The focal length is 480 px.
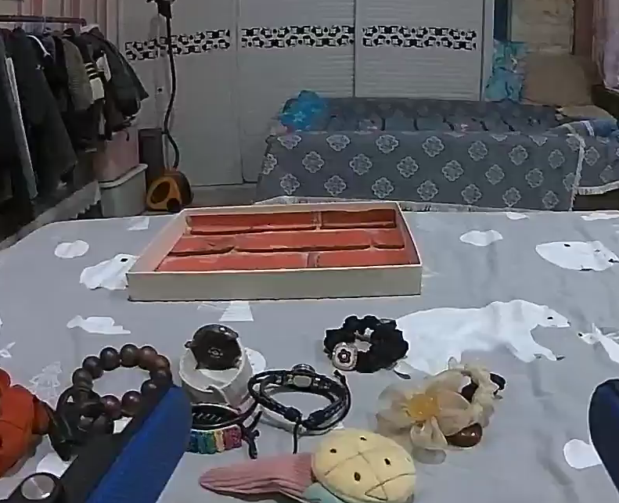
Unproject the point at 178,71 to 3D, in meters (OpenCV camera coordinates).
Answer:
(-1.114, -1.453, 3.681)

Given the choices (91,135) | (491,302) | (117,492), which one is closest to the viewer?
(117,492)

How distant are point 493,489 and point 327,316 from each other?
0.861ft

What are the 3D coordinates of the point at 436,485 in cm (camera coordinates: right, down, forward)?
(7.4, 14.6, 26.8)

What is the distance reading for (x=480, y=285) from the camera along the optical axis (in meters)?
0.522

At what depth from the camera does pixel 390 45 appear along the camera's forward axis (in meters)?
3.546

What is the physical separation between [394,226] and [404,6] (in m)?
3.344

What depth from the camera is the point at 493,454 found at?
0.936 ft

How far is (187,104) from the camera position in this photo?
377.3 centimetres

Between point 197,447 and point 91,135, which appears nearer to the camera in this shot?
point 197,447

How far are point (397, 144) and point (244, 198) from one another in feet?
6.654

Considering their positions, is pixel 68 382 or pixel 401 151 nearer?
pixel 68 382

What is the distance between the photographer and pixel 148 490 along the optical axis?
0.085 meters

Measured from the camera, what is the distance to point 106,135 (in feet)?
8.699

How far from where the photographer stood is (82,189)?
2623 mm

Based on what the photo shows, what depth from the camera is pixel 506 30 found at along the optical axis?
349.4 centimetres

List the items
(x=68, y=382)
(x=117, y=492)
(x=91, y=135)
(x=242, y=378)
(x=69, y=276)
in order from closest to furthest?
(x=117, y=492) → (x=242, y=378) → (x=68, y=382) → (x=69, y=276) → (x=91, y=135)

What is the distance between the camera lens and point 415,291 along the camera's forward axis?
0.516 m

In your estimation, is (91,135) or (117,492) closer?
(117,492)

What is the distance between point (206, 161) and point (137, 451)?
13.154 ft

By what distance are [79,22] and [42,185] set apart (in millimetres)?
1211

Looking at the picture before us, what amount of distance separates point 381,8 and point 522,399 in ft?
12.216

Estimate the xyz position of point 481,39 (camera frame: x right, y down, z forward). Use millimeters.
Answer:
(1340, -1728, 3462)
